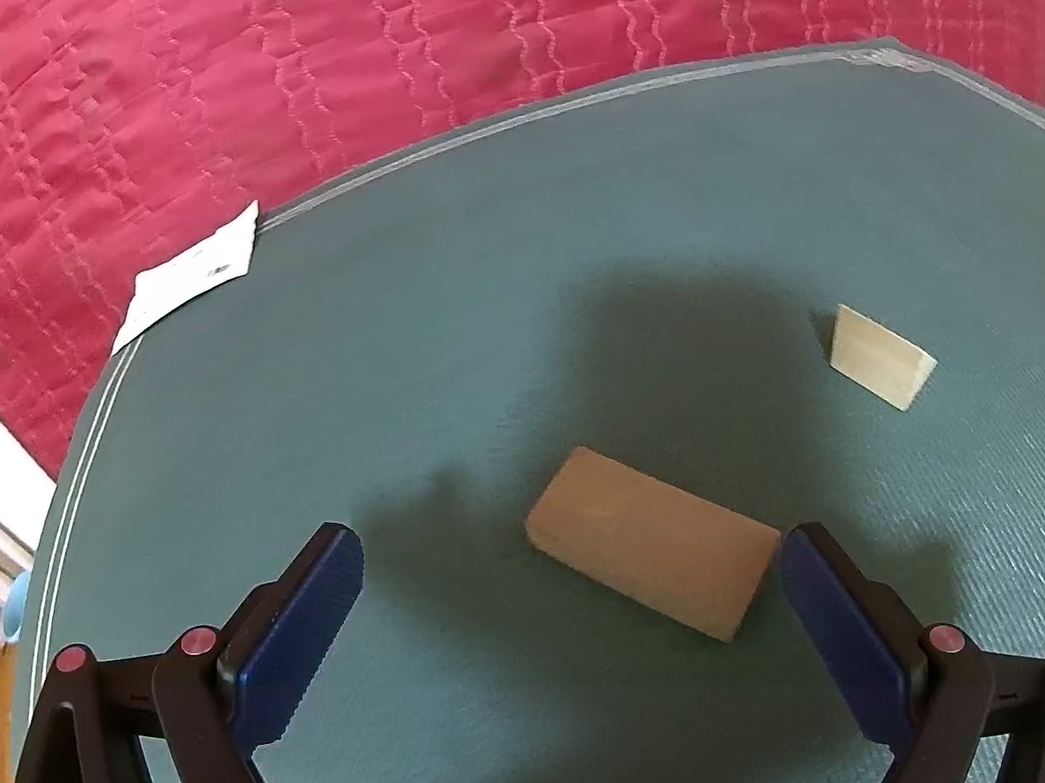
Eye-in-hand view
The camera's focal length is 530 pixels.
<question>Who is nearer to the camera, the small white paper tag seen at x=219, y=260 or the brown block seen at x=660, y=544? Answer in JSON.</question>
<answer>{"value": "brown block"}</answer>
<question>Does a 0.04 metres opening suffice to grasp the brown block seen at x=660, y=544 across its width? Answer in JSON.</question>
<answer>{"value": true}</answer>
